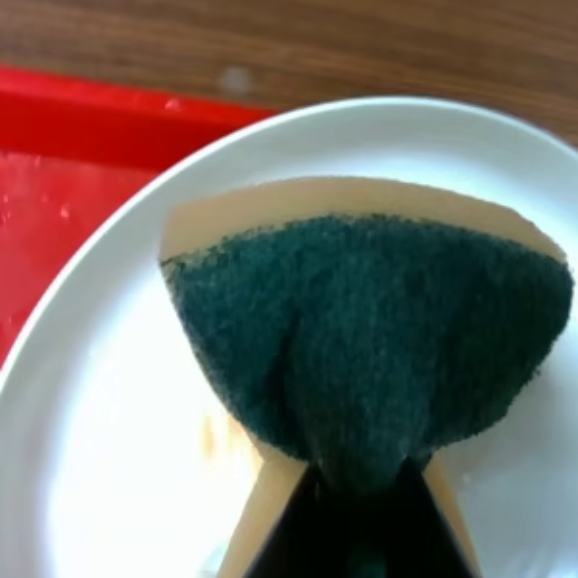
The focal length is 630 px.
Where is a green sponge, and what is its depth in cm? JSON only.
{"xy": [375, 321], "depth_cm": 7.4}
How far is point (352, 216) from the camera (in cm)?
7.4
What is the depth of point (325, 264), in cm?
7.3
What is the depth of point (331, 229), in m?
0.073
